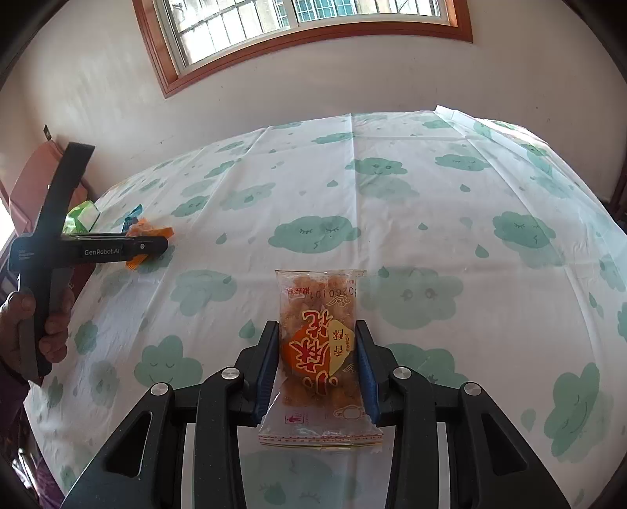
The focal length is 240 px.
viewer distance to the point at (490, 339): 11 centimeters
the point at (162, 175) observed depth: 44 centimeters
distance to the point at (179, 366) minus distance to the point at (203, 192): -17 centimeters
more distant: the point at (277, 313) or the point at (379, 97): The point at (379, 97)
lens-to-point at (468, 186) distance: 20 centimeters
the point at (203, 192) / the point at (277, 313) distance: 24 centimeters
